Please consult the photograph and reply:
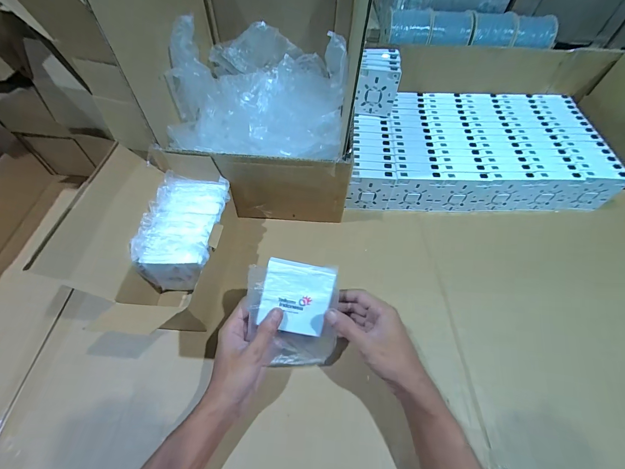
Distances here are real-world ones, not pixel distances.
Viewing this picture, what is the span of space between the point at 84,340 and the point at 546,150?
2.816 ft

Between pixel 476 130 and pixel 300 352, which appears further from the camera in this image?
pixel 476 130

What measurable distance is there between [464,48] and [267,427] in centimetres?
77.4

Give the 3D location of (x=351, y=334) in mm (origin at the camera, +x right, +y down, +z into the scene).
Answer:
(45, 115, 325)

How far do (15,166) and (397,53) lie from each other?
29.06 inches

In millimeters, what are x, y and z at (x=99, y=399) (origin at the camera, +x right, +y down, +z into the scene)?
(-275, 213, 367)

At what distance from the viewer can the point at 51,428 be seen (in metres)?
0.344

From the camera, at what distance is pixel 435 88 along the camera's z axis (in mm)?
653

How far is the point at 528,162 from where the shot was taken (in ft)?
1.746

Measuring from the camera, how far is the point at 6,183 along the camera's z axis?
1.606ft

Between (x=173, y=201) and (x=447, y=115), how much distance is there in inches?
22.42

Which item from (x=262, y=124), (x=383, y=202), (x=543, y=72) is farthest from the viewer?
(x=543, y=72)

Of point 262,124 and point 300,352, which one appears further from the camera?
point 262,124

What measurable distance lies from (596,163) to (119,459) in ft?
2.879

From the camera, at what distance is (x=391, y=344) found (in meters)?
0.316

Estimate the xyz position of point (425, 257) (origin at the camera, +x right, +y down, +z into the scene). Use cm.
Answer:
(20.2, 4.2, 50.9)

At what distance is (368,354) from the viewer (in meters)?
0.318

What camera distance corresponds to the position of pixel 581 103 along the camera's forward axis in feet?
2.234

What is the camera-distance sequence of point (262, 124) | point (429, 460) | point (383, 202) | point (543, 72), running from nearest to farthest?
point (429, 460), point (262, 124), point (383, 202), point (543, 72)

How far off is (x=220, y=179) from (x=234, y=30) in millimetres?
319

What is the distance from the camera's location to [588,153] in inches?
21.58

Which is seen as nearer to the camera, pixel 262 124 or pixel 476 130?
pixel 262 124

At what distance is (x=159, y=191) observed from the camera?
42.8cm
